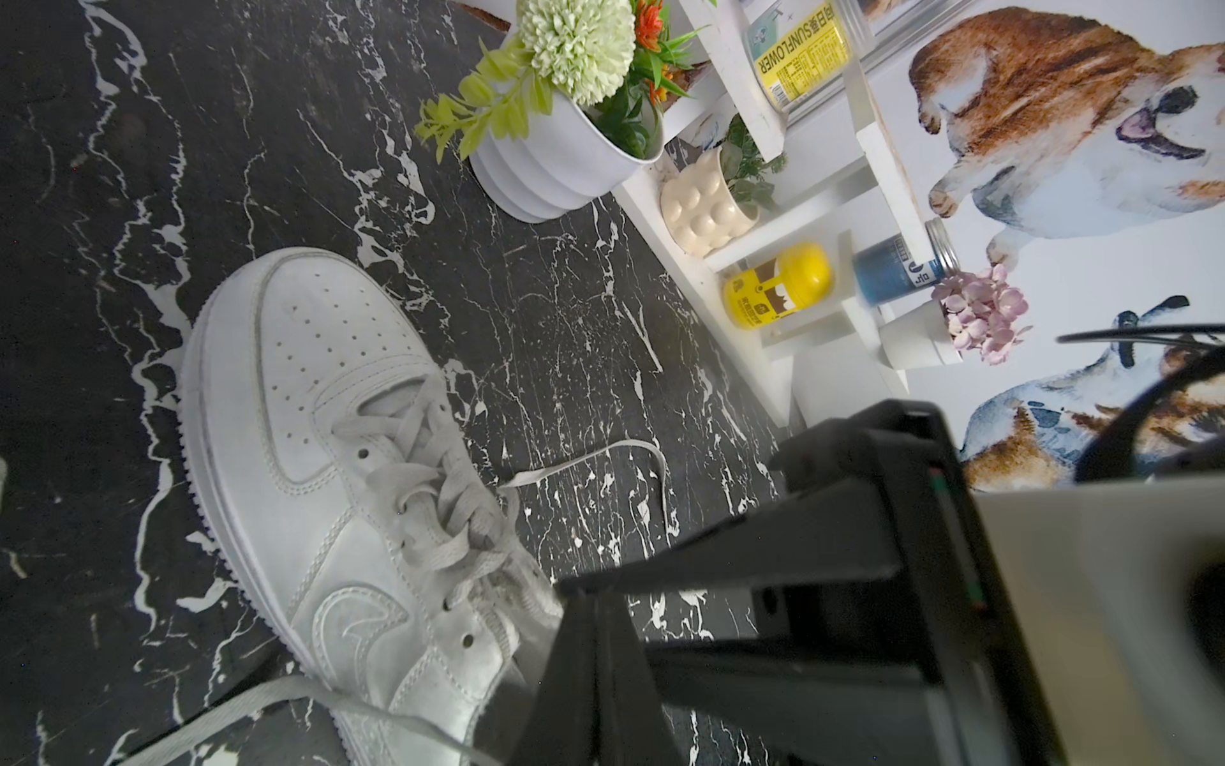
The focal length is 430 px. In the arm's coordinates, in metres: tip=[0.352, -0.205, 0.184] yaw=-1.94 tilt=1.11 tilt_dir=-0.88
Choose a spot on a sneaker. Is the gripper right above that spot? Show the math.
Sneaker: pixel (380, 562)
Going straight down, the gripper lands at: (434, 605)
Offset right in the picture ≈ -0.013 m
Offset up in the picture ≈ 0.013 m
Picture right, in the arm's axes = (cos(yaw), sin(yaw)) = (cos(-1.94), sin(-1.94)) = (-0.361, -0.933)
Picture up, in the arm's axes = (-sin(yaw), cos(yaw)) = (0.933, -0.361)
Move = offset right × picture right + offset up × picture up = -0.013 × (-0.361, -0.933) + 0.013 × (0.933, -0.361) = (0.017, 0.007) m
Target = tip + move = (0.352, -0.205) + (0.017, 0.007) = (0.369, -0.198) m
Distance to move = √(0.017² + 0.007²) = 0.018 m
Lined up (within 0.02 m)? 0.018 < 0.02, so yes
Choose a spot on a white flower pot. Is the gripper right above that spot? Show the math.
White flower pot: pixel (546, 173)
Going straight down, the gripper lands at: (434, 605)
Offset right in the picture ≈ 0.053 m
Offset up in the picture ≈ 0.252 m
Picture right, in the arm's axes = (cos(yaw), sin(yaw)) = (cos(-1.94), sin(-1.94)) = (-0.361, -0.933)
Picture up, in the arm's axes = (-sin(yaw), cos(yaw)) = (0.933, -0.361)
Move = offset right × picture right + offset up × picture up = 0.053 × (-0.361, -0.933) + 0.252 × (0.933, -0.361) = (0.216, -0.140) m
Target = tip + move = (0.352, -0.205) + (0.216, -0.140) = (0.568, -0.345) m
Distance to move = √(0.216² + (-0.140)²) = 0.257 m
Lined up (within 0.02 m)? 0.257 ≥ 0.02, so no
